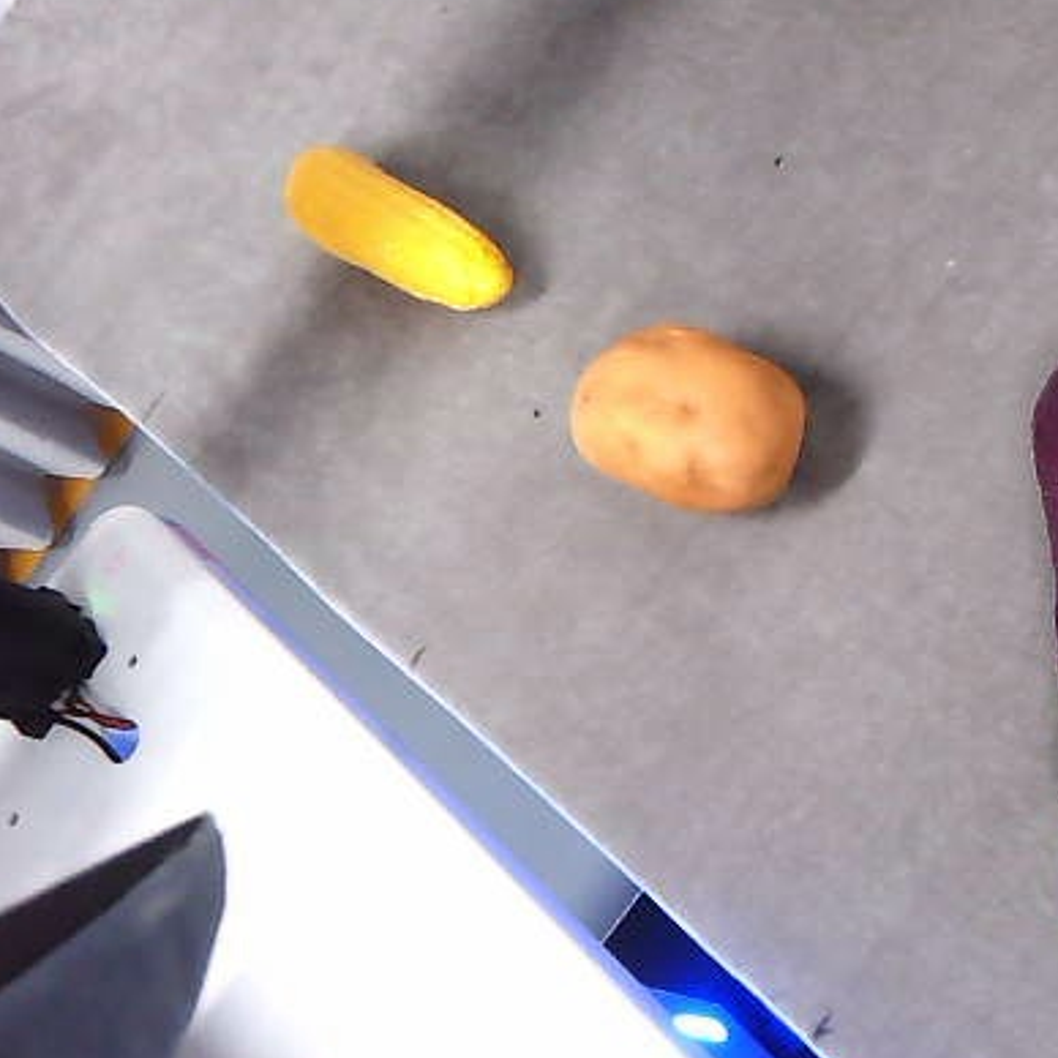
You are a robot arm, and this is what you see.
is the potato at pixel (691, 415) over 15 cm wide
Answer:
no
What's the real length of the potato at pixel (691, 415), longest dimension? I need it in centimetres. Answer in a sentence.
Answer:
Tip to tip, the potato at pixel (691, 415) measures about 8.6 cm.
Which is nearer to us in this shot, the table at pixel (863, 121) or the potato at pixel (691, 415)? Answer in a sentence.
Answer:
The nearer to the camera, of the table at pixel (863, 121) and the potato at pixel (691, 415), is the potato.
